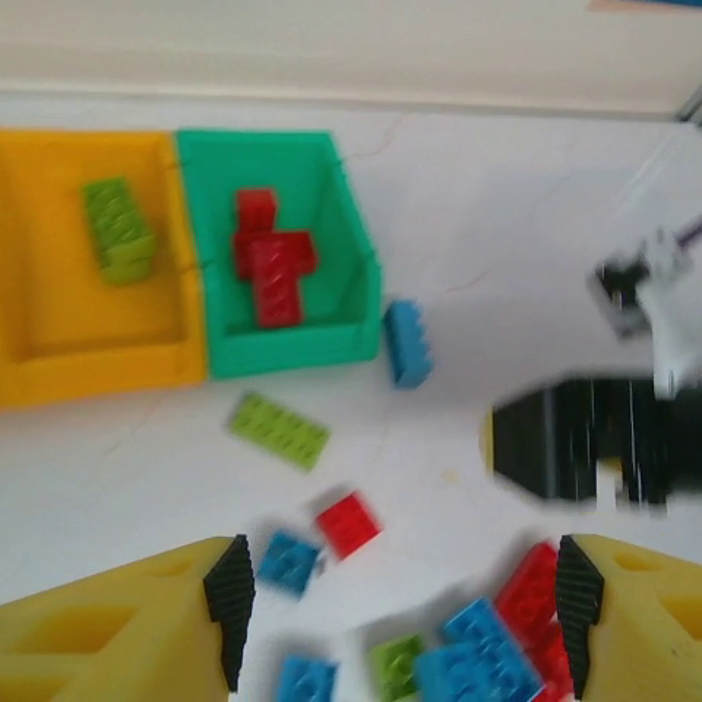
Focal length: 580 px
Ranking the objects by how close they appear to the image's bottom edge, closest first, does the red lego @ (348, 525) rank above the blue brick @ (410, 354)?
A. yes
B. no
A. yes

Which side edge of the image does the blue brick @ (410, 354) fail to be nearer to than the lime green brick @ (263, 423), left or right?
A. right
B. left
B. left

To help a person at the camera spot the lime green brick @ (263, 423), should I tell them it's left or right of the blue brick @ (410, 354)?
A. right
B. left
B. left

